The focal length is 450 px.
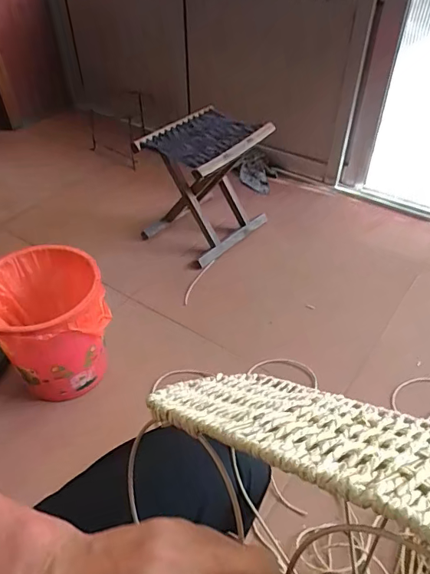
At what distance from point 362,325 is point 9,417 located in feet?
2.78

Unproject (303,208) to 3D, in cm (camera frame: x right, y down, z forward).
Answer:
(28.5, -25.1, 149.3)

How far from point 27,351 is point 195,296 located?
503mm

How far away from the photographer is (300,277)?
1.28 metres

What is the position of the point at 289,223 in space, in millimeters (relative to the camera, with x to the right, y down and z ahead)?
(230, -195, 1444)

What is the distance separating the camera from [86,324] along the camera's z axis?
2.889 feet

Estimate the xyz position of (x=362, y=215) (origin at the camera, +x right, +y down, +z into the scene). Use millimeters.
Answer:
(475, -229, 1500)

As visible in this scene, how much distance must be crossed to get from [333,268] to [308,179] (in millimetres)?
480

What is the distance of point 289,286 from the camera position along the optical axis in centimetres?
126.3

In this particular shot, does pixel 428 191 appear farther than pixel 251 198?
Yes

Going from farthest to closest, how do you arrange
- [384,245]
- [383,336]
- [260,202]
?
[260,202] → [384,245] → [383,336]

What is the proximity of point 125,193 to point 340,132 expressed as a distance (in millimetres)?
755

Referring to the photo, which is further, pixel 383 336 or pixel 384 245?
pixel 384 245

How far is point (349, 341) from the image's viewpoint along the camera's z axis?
1102 millimetres

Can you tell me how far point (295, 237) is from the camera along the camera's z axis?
1.40m

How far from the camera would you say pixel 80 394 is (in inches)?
38.71

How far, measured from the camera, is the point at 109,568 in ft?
0.68

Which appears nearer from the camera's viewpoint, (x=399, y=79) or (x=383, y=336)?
(x=383, y=336)

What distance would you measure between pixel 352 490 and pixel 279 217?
132.6 centimetres

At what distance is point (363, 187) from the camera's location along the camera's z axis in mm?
1604

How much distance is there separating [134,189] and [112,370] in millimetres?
793

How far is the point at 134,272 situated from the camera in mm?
1280

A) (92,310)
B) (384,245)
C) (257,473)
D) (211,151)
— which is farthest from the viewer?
(384,245)
